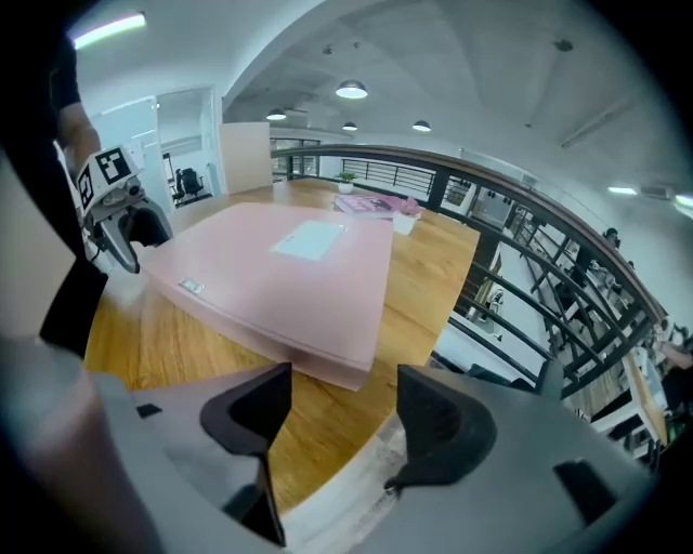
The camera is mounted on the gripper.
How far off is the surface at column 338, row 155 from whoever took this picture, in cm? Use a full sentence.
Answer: The surface at column 338, row 155 appears at a camera distance of 86.0 cm.
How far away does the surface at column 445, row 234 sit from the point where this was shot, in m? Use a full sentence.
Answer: The depth of the surface at column 445, row 234 is 0.408 m.
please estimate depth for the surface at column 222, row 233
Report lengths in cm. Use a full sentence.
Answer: The surface at column 222, row 233 has a depth from the camera of 18.5 cm.
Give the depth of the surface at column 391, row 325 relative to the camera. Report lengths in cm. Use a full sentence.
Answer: The range from the camera to the surface at column 391, row 325 is 17.9 cm.
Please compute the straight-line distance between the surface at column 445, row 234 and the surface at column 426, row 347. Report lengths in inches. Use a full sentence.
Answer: The surface at column 426, row 347 lies at a distance from the surface at column 445, row 234 of about 14.9 in.
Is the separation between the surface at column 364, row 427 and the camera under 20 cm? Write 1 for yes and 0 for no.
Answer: 1
